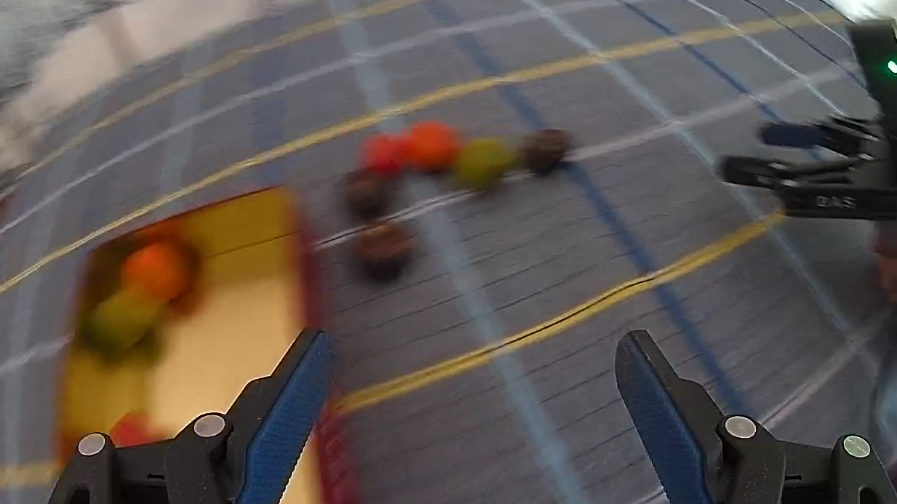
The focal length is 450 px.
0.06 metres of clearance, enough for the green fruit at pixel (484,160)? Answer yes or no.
Yes
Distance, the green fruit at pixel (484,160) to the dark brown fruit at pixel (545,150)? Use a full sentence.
Going straight from the green fruit at pixel (484,160) to the dark brown fruit at pixel (545,150) covers 0.043 metres.
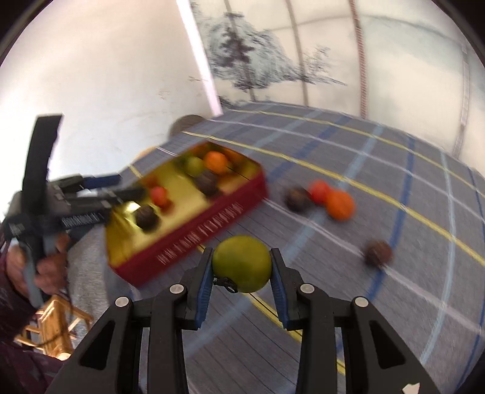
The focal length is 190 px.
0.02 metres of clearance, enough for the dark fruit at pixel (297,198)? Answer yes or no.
No
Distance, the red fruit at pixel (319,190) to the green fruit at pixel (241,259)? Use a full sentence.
Going straight from the red fruit at pixel (319,190) to the green fruit at pixel (241,259) covers 0.166 metres.
